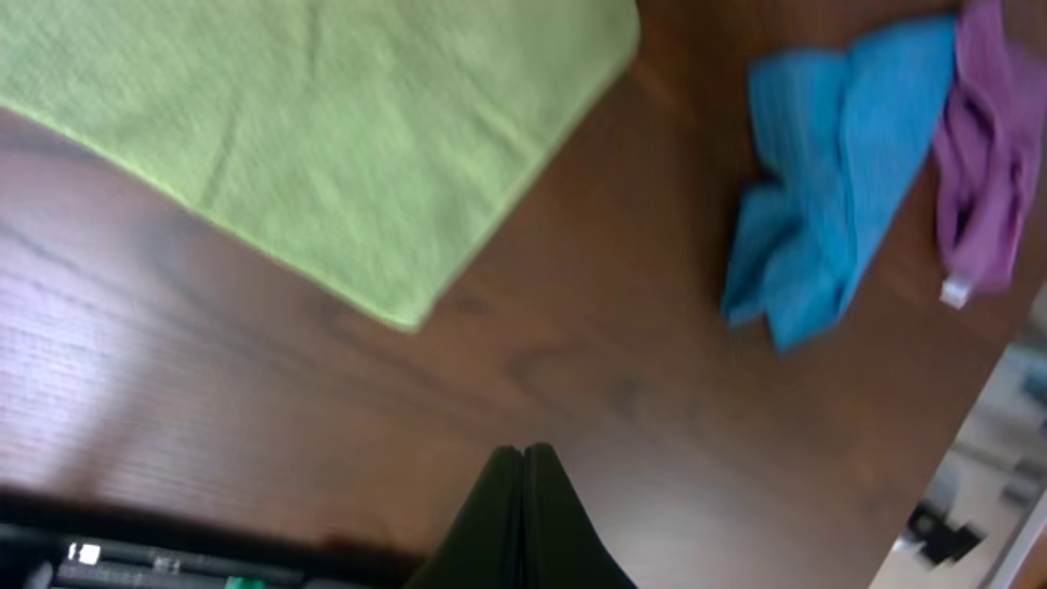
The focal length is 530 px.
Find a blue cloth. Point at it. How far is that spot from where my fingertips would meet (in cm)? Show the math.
Where the fingertips would meet: at (517, 486), depth ~ 9.5 cm
Blue cloth: at (844, 107), depth ~ 41.0 cm
Forward = object depth - fingertip depth = 41.0 - 9.5 = 31.5 cm
Right of the fingertips ~ 25.4 cm
Down from the fingertips ~ -17.9 cm
Straight-line distance = sqrt(forward**2 + right**2 + down**2) = sqrt(31.5**2 + 25.4**2 + (-17.9)**2) = 44.2 cm
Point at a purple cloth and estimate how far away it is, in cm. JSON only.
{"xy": [987, 138], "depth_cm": 44.0}
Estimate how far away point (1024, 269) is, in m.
0.580
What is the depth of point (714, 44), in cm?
37.6
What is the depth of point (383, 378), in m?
0.348
